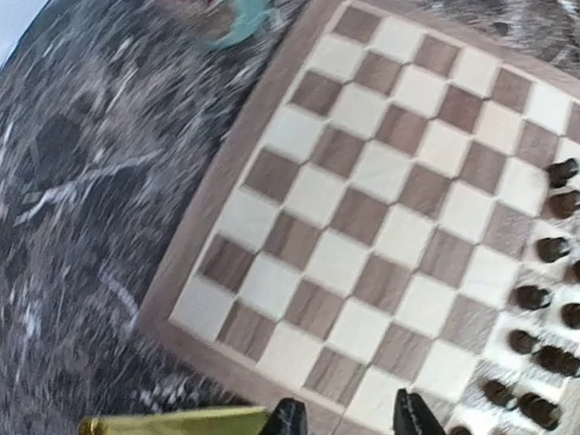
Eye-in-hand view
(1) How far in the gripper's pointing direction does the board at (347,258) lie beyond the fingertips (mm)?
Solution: Roughly 140 mm ahead of the tips.
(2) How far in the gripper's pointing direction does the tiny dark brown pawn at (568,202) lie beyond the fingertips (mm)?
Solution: Roughly 135 mm ahead of the tips.
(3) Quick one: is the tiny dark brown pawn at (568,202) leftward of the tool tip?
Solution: No
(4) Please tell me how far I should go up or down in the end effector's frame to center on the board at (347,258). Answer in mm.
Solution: You'd move 44 mm down.
